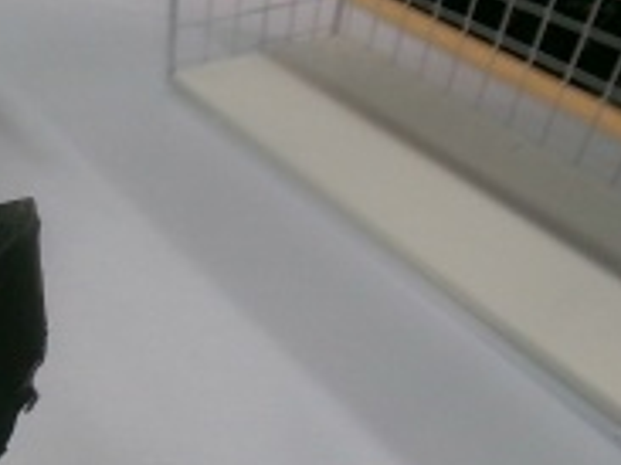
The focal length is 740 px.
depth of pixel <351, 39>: 56 centimeters
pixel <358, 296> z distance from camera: 36 centimeters
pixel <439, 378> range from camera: 32 centimeters
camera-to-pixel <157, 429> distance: 28 centimeters
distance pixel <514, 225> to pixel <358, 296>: 10 centimeters
